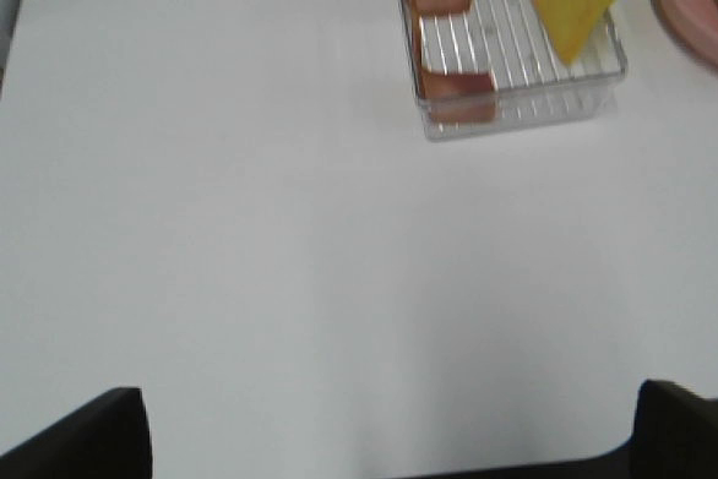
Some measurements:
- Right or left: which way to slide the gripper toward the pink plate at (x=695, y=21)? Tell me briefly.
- Right, as far as I can tell.
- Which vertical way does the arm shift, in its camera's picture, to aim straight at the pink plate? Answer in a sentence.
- Shift up.
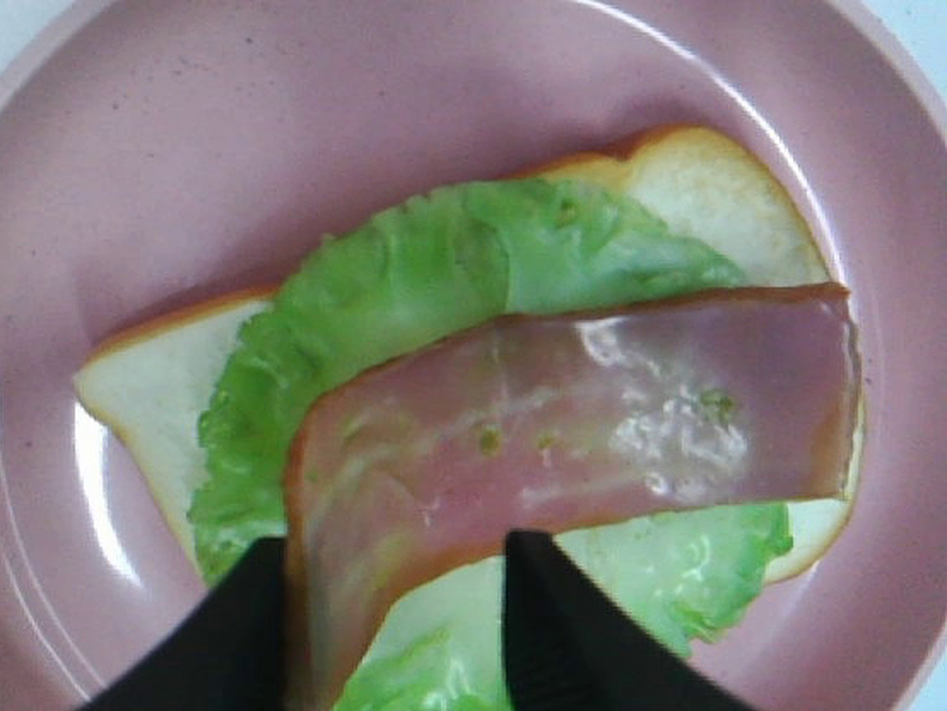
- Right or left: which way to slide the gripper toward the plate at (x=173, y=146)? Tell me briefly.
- Left, as far as I can tell.
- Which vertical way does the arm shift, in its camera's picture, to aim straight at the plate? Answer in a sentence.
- Shift up.
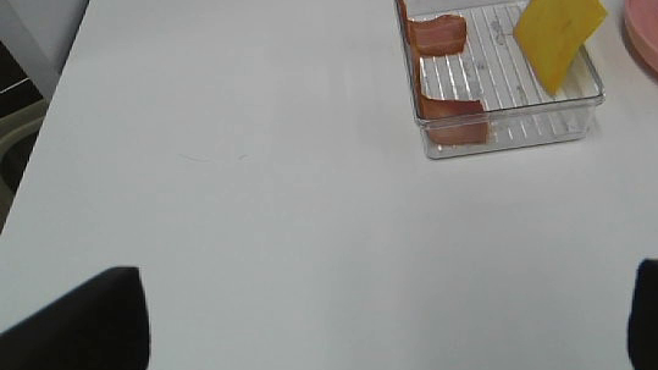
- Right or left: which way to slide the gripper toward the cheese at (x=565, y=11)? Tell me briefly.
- Right, as far as I can tell.
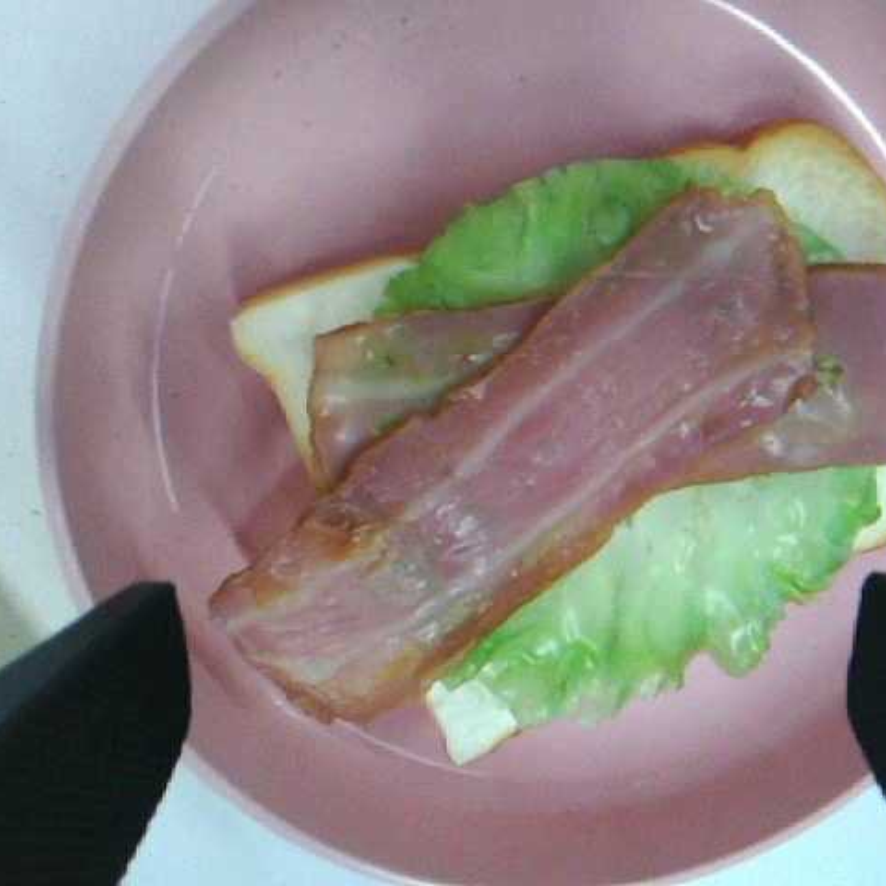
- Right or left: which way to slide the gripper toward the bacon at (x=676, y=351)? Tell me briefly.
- Right, as far as I can tell.
